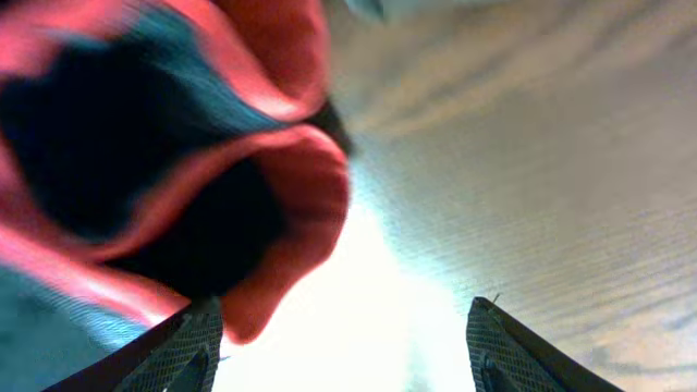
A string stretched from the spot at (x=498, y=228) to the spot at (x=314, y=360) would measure 0.15 meters.
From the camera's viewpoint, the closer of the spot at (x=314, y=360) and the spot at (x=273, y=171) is the spot at (x=273, y=171).
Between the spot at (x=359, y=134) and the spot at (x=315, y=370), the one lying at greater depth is the spot at (x=315, y=370).
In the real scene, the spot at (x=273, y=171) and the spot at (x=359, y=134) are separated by 0.05 meters, point to point.
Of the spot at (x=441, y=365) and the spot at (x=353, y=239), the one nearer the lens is the spot at (x=353, y=239).
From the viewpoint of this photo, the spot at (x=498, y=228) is 0.20 meters away.
